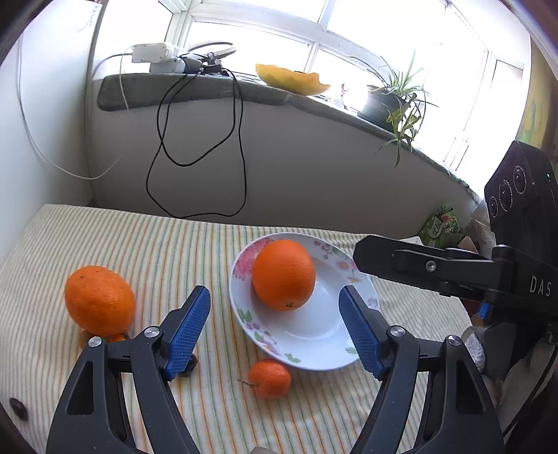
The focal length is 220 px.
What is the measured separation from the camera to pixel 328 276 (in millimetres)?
273

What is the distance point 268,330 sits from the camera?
18.9cm

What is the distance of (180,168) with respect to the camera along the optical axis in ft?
1.448

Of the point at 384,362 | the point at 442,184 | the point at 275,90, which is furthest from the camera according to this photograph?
the point at 442,184

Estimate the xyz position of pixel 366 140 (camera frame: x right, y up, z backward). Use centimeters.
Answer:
(23.6, 23.3, -47.6)

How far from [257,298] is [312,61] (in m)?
1.244

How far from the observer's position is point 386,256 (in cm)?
9.0

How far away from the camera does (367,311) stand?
91mm

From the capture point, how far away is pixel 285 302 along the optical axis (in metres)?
0.191

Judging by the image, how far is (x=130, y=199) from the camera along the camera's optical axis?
45.6cm

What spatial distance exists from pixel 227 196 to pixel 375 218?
48.6 centimetres

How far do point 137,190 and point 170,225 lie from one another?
0.274m

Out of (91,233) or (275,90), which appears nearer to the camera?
(91,233)

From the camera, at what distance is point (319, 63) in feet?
2.998

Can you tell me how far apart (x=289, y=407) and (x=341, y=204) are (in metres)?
0.547

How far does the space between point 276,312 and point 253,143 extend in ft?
1.190

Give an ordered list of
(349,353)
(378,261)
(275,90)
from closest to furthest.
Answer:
(378,261)
(349,353)
(275,90)

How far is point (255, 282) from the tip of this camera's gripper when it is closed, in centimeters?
7.7

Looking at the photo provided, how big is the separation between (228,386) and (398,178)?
2.200 ft

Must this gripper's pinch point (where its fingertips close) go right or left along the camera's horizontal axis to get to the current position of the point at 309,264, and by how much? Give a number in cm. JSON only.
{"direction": "right", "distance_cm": 3.4}

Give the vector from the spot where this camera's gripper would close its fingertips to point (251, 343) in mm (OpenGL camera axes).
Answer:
(-22, -76, -63)

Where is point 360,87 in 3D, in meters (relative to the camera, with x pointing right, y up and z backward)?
(0.523, 0.883, -1.008)

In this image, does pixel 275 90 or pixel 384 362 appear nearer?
pixel 384 362

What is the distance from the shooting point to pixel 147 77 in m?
0.292

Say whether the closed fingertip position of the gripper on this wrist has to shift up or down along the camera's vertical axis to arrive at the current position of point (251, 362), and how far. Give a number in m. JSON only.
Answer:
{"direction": "down", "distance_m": 0.090}

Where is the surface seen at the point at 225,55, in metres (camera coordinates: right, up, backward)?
(-0.170, 0.606, -0.536)

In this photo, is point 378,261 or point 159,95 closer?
point 378,261
